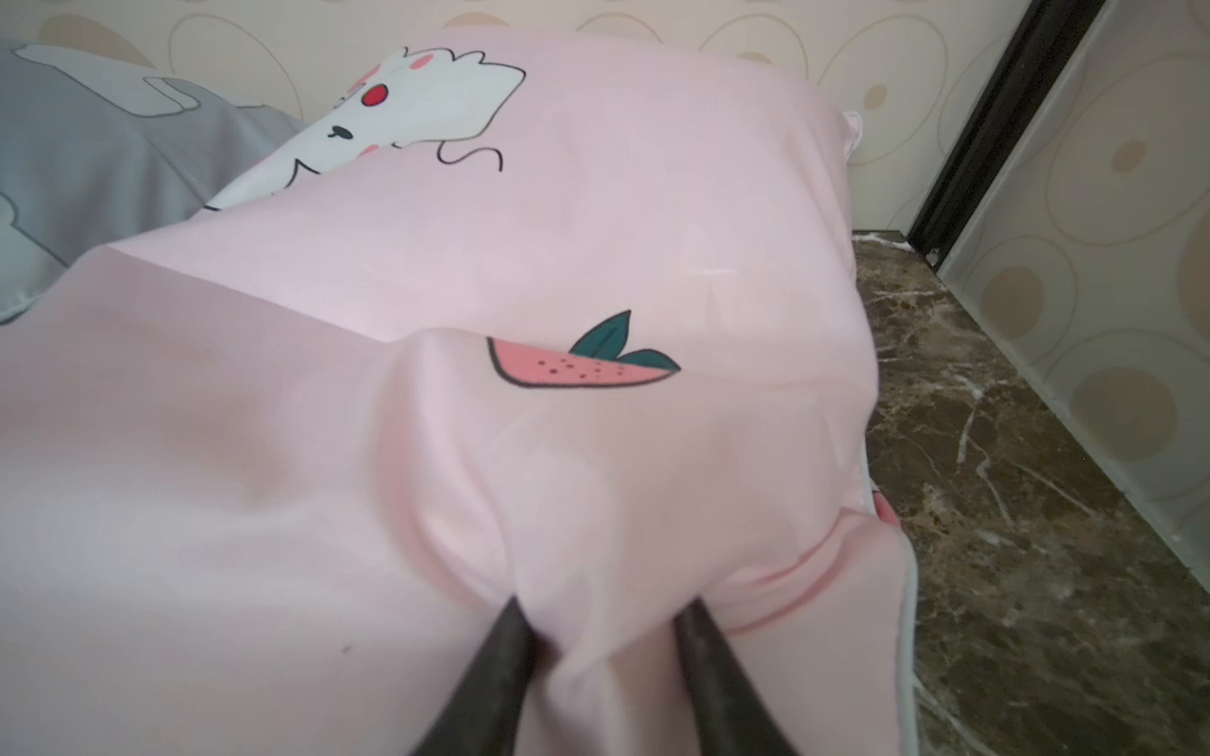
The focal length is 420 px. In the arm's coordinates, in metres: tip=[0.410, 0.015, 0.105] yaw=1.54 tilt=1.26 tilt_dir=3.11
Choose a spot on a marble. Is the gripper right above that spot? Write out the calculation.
Marble: at (1065, 615)
Going straight down, the gripper lands at: (603, 711)
Error right in the picture ≈ 0.202 m
Error up in the picture ≈ 0.033 m
Picture right, in the arm's axes = (cos(yaw), sin(yaw)) = (cos(1.54), sin(1.54)) = (0.031, 1.000)
Picture up, in the arm's axes = (-sin(yaw), cos(yaw)) = (-1.000, 0.031)
Move = error right × picture right + error up × picture up = 0.202 × (0.031, 1.000) + 0.033 × (-1.000, 0.031) = (-0.027, 0.203) m
Target = tip + move = (0.410, 0.015) + (-0.027, 0.203) = (0.383, 0.218) m
Distance to move = √((-0.027)² + 0.203²) = 0.205 m
Lined up (within 0.02 m)? 0.205 ≥ 0.02, so no
